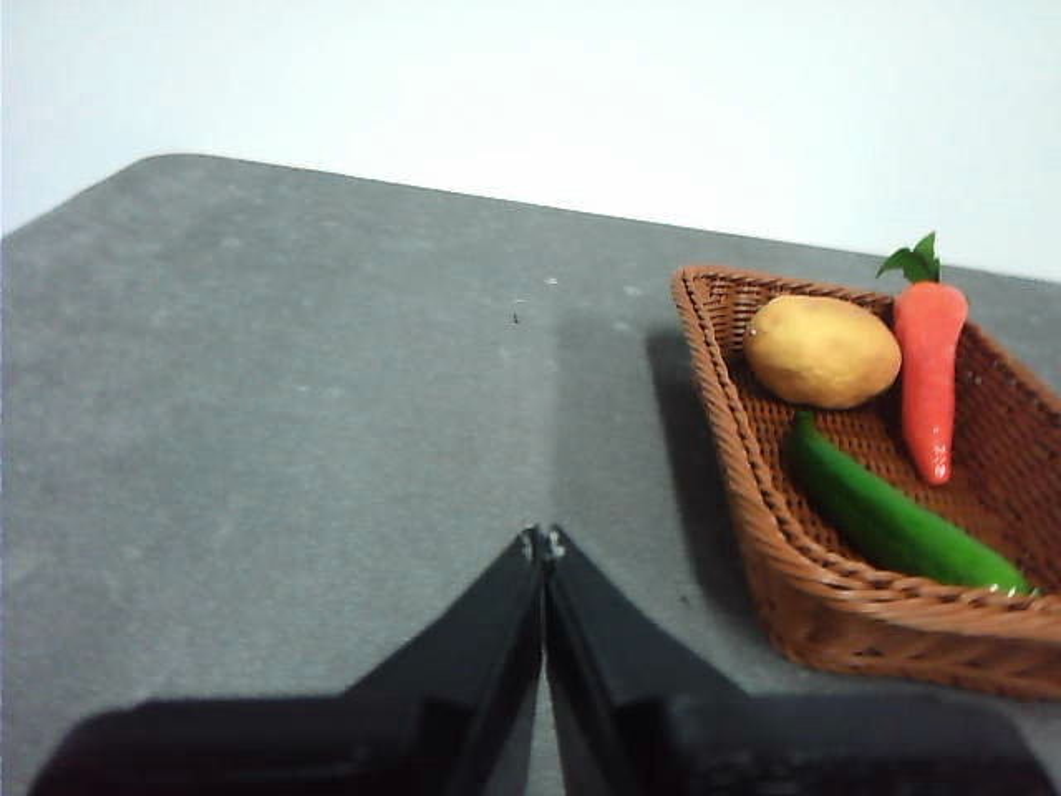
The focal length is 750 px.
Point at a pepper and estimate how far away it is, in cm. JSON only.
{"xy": [894, 519], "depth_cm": 31.4}
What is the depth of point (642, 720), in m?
0.06
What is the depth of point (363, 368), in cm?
41.5
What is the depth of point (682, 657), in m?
0.09
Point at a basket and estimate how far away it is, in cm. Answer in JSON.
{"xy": [781, 548], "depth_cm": 24.9}
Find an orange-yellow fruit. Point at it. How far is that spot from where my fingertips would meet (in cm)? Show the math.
Where the fingertips would meet: pixel (542, 551), depth ≈ 13.3 cm
Orange-yellow fruit: pixel (823, 352), depth ≈ 40.3 cm
Forward = object depth - fingertip depth = 40.3 - 13.3 = 27.0 cm
Right of the fingertips ≈ 15.0 cm
Down from the fingertips ≈ -5.2 cm
Distance = √(forward² + right² + down²) = √(27.0² + 15.0² + (-5.2)²) = 31.3 cm
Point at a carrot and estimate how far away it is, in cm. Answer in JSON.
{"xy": [932, 378], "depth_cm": 41.3}
